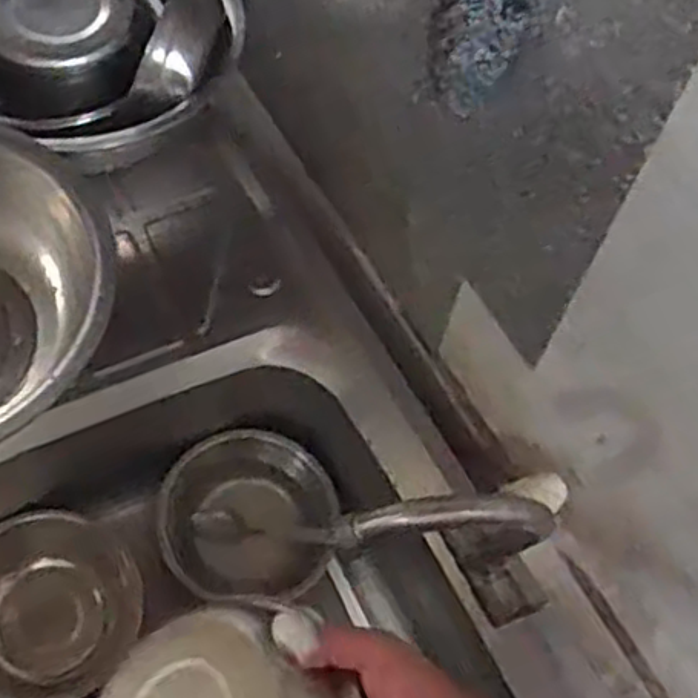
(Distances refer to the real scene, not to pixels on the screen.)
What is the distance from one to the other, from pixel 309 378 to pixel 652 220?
0.40 metres

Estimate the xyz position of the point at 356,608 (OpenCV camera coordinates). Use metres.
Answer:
(0.004, 0.242, 0.916)

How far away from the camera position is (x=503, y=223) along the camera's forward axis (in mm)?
681

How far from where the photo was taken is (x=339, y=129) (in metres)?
0.87

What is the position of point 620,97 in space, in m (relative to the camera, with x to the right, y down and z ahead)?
(0.147, -0.138, 0.535)

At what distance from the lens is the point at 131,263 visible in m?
0.90

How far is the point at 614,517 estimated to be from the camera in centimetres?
69.9

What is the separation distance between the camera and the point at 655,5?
491mm

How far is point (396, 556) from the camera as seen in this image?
88.5 cm

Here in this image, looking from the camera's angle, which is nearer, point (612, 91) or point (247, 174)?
point (612, 91)

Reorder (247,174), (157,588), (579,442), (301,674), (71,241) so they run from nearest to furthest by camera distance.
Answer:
(301,674)
(579,442)
(71,241)
(157,588)
(247,174)

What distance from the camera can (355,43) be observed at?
2.603 feet

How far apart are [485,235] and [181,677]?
37.0 centimetres

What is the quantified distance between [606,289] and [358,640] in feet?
0.85

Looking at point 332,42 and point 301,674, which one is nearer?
point 301,674

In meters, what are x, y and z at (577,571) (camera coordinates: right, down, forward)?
(0.175, 0.171, 0.777)

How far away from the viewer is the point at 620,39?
522 mm

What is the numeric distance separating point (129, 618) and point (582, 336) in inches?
19.41

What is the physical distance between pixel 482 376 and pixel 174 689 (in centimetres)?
36.5

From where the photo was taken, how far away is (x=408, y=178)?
30.99 inches

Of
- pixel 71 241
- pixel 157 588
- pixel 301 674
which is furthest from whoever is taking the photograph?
pixel 157 588

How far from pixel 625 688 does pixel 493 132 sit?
1.430 ft
